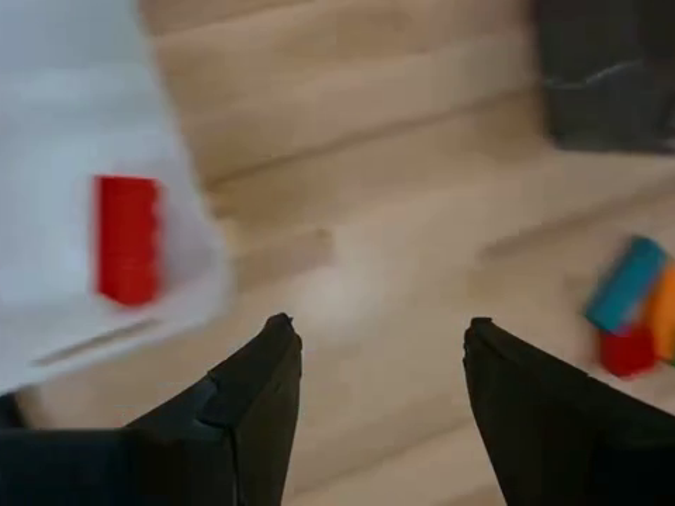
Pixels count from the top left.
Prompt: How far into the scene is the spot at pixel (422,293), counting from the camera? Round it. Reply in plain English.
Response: Close to 31 cm.

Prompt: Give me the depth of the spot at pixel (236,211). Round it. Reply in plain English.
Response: The camera is 28 cm from the spot at pixel (236,211).

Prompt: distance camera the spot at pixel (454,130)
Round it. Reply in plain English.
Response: I'd estimate 30 cm.

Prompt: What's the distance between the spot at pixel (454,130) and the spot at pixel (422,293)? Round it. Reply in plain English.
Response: Estimated: 11 cm.

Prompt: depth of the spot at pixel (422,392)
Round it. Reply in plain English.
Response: I'd estimate 32 cm.

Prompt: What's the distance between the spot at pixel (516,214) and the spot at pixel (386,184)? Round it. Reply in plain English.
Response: Best guess: 10 cm.

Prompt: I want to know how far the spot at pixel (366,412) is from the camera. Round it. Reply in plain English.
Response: About 31 cm from the camera.

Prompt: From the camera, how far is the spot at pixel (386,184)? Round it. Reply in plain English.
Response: 29 cm, roughly.

